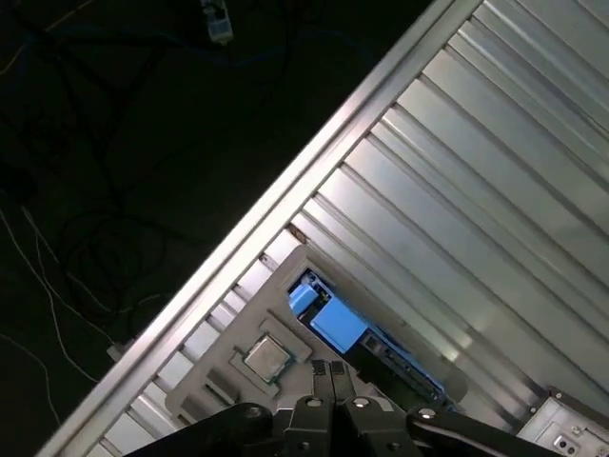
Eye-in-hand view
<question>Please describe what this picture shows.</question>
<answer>A black gripper is positioned above a grey tray holding a square metal-topped chip and a blue and black component, on a ribbed metal surface beside a dark floor with loose cables.</answer>
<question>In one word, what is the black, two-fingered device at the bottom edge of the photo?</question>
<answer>Gripper</answer>
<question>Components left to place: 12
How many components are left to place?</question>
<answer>12 components</answer>
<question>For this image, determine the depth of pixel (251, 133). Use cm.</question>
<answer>120.0 centimeters</answer>
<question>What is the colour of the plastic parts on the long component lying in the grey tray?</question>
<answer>Bright blue</answer>
